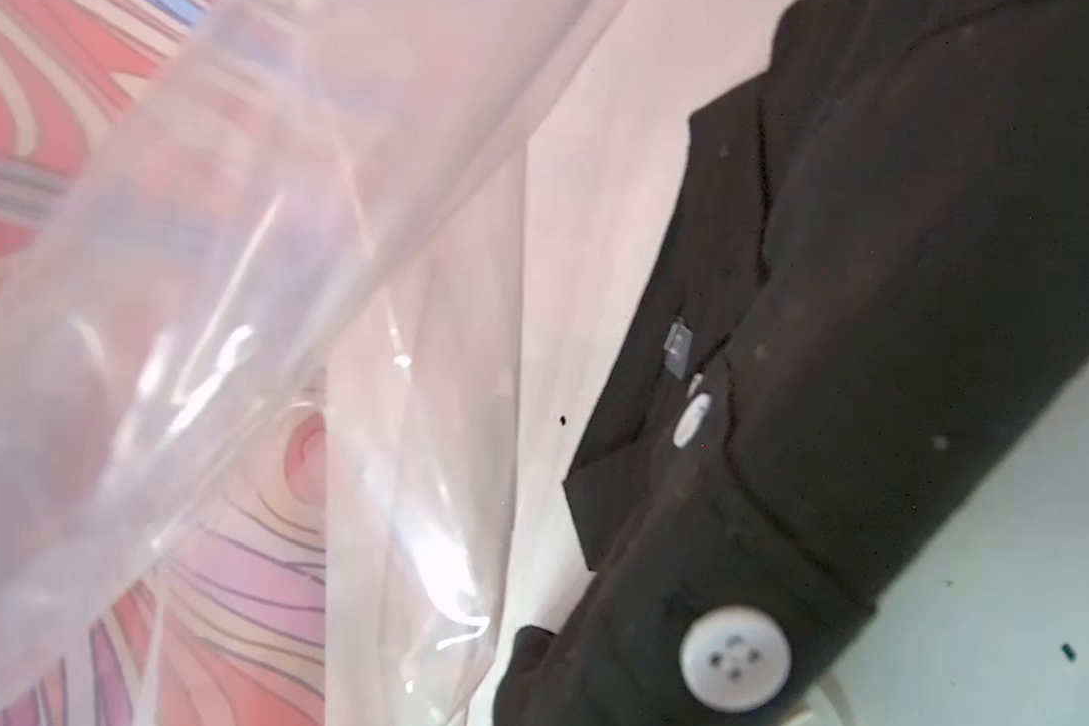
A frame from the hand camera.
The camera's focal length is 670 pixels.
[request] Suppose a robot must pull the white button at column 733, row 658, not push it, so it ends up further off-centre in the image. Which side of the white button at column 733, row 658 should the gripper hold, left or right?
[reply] right
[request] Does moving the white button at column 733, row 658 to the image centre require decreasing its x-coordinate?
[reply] yes
